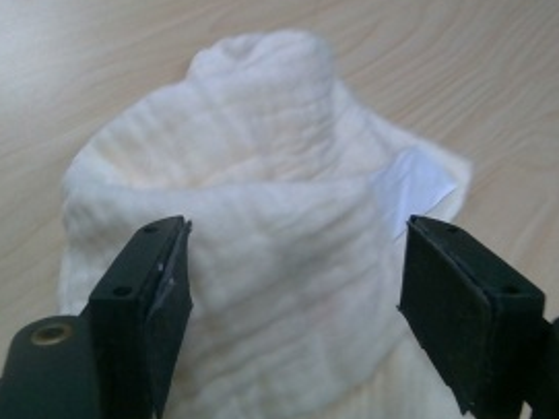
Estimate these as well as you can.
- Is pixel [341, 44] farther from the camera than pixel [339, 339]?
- Yep.
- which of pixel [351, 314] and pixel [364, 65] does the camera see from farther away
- Pixel [364, 65].
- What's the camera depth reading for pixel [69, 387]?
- Around 5.5 cm.
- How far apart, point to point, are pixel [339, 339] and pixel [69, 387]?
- Around 11.4 cm.
